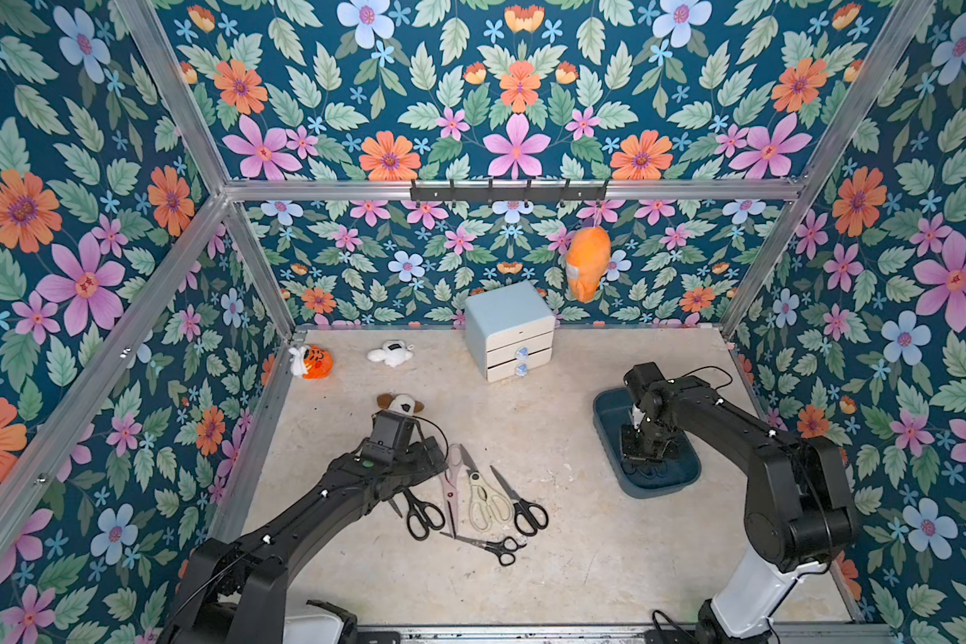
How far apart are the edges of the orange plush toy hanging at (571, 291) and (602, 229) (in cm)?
14.7
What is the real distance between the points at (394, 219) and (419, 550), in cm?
69.7
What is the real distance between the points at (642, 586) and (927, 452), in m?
0.50
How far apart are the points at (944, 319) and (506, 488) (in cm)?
76.0
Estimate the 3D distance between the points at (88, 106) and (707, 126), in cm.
101.1
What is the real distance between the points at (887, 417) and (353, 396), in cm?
104.7
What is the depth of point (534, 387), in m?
1.12
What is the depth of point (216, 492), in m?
0.97
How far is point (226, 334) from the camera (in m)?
1.02
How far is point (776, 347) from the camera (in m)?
1.07
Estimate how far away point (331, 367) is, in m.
1.12
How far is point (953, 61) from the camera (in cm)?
67.0
